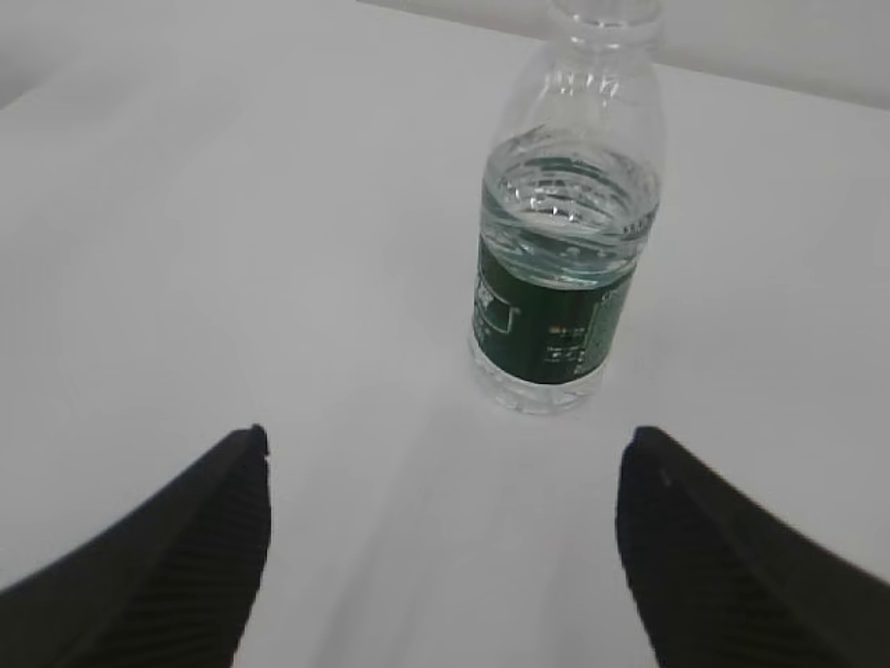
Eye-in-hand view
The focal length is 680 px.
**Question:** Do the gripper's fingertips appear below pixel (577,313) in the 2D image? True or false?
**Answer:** True.

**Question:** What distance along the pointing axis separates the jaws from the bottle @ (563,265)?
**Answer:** 108 millimeters forward.

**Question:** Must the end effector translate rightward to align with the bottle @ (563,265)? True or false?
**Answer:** true

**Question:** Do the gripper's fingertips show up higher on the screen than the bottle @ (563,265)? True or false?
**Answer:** False.

